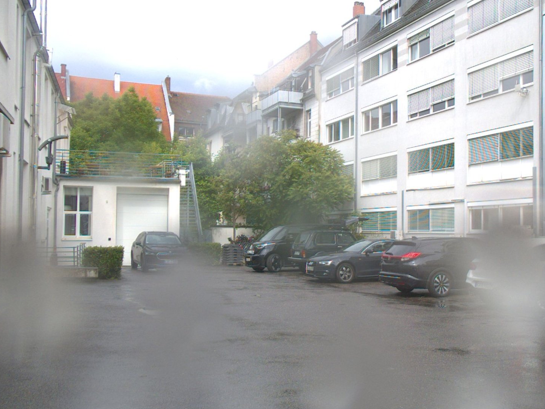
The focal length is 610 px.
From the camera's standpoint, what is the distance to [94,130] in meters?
57.5

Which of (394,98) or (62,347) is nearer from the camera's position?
(62,347)

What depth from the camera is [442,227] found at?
101ft

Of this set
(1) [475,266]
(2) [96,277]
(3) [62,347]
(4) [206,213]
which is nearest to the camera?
(3) [62,347]

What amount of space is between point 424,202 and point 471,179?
12.5 ft

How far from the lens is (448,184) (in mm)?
30700

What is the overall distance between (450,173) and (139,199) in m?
15.6

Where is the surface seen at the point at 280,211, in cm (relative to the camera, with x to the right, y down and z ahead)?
(55, 44, 3922)

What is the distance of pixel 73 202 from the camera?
34219 millimetres

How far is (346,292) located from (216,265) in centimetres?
1314

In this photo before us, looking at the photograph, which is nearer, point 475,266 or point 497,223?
point 475,266

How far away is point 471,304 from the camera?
43.4 ft

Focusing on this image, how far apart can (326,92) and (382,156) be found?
9499 millimetres

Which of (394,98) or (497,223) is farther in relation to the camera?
(394,98)

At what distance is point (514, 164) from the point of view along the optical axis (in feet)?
86.3

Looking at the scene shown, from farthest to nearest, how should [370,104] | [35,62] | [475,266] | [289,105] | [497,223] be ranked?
1. [289,105]
2. [370,104]
3. [497,223]
4. [35,62]
5. [475,266]

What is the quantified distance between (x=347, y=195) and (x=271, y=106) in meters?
14.7

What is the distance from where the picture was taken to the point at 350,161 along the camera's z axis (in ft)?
132

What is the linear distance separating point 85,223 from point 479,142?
18965mm

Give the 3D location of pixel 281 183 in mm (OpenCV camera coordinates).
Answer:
(575, -1237, 37289)

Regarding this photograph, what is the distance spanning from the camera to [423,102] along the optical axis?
32.7 metres

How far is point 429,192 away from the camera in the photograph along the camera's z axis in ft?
104

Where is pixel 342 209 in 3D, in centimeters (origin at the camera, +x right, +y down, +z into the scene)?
(476, 33, 4114)
